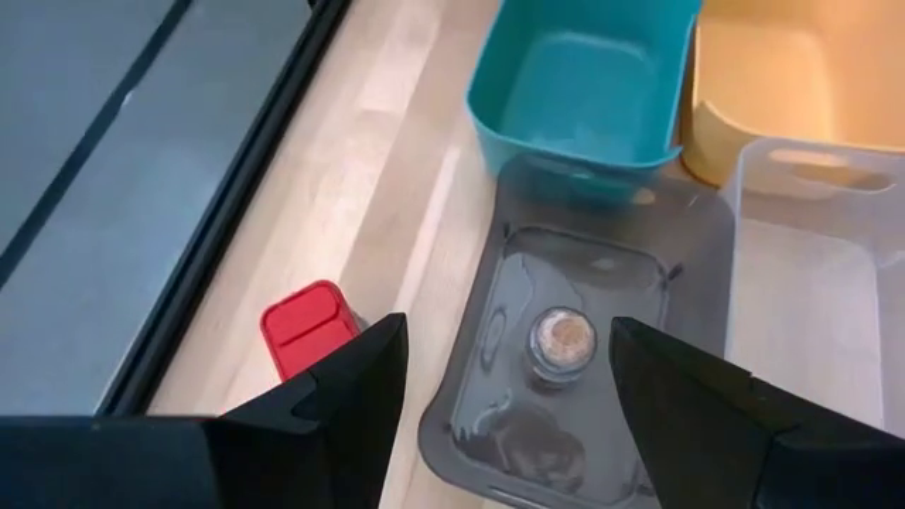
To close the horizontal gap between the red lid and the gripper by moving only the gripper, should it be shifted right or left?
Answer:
left
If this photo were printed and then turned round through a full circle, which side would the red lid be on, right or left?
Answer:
left
